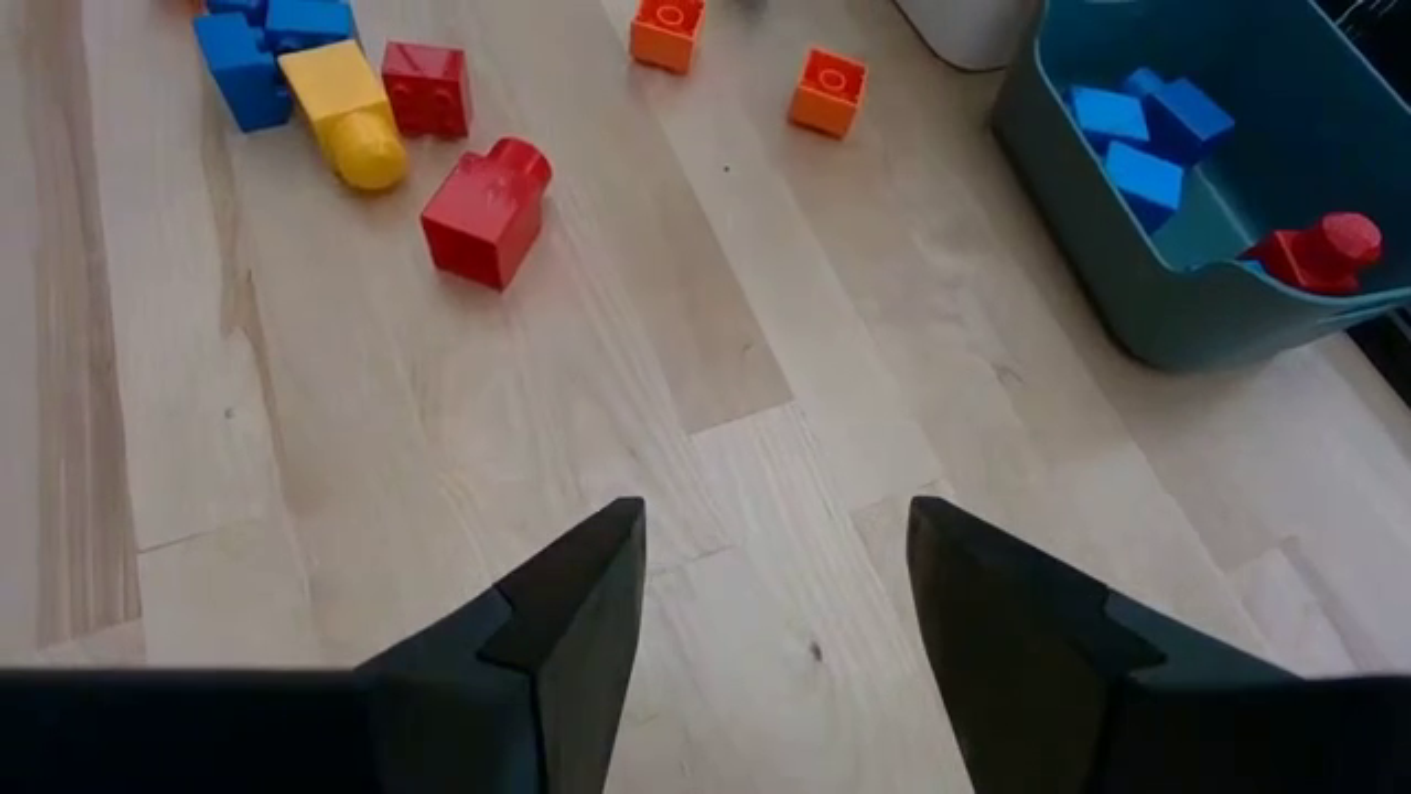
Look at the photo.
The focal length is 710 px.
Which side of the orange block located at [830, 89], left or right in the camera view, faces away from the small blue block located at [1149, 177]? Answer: left
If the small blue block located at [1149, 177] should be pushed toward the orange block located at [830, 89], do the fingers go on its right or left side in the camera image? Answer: right
